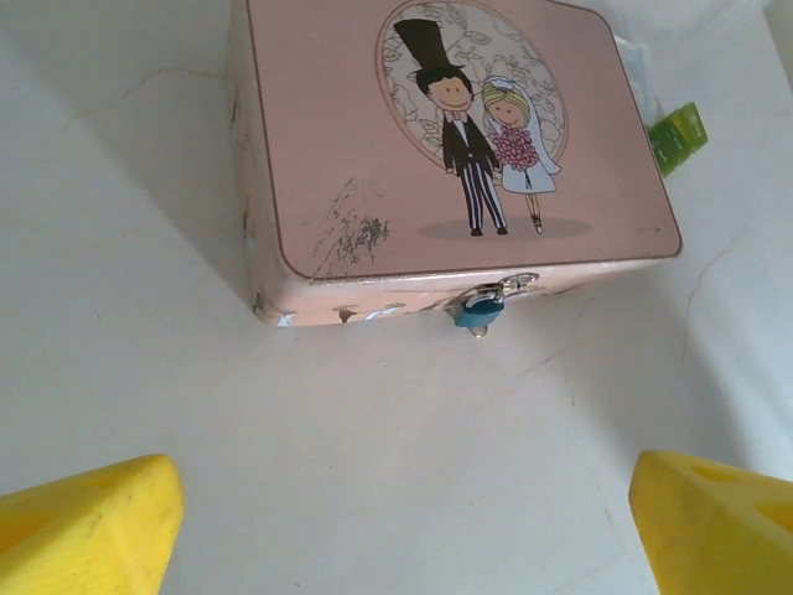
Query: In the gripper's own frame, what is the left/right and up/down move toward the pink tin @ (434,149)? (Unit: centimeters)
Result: right: 1.5 cm / up: 3.4 cm
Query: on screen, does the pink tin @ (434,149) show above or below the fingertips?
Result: above
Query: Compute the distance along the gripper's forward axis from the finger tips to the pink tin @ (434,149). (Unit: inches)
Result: 7.0 in
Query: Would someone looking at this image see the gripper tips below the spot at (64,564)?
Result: no
